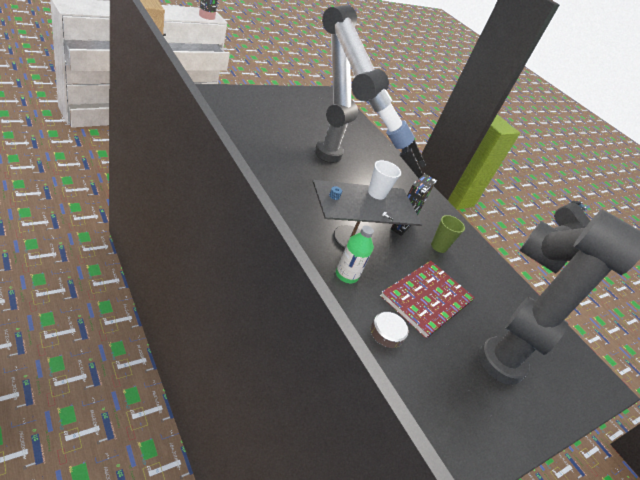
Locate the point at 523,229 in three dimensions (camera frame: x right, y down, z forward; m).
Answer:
(1.276, -0.066, 3.077)

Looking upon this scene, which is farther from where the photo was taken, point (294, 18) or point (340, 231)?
point (294, 18)

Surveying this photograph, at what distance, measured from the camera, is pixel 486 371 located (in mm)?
1175

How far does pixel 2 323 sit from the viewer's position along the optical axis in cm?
167.0

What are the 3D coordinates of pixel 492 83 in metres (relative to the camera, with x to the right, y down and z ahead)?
(0.839, -0.761, 2.388)

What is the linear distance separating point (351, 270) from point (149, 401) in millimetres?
873

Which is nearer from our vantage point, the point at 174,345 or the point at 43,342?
the point at 174,345

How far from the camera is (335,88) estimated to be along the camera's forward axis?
1.54 metres

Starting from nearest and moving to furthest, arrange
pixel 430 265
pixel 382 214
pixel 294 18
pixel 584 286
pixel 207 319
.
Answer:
pixel 584 286, pixel 207 319, pixel 382 214, pixel 430 265, pixel 294 18

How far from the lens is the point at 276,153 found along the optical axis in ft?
5.31

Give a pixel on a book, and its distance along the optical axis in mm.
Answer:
(427, 298), 1288 mm

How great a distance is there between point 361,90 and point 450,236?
484 millimetres

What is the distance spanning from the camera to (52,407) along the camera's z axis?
1.52 m

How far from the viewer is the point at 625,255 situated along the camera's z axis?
35.77 inches

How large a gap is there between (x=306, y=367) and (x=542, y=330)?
583 millimetres

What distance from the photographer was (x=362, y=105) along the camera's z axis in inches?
147.16

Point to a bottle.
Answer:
(355,256)

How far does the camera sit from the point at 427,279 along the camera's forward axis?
1344 mm

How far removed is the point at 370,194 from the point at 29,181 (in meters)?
1.67
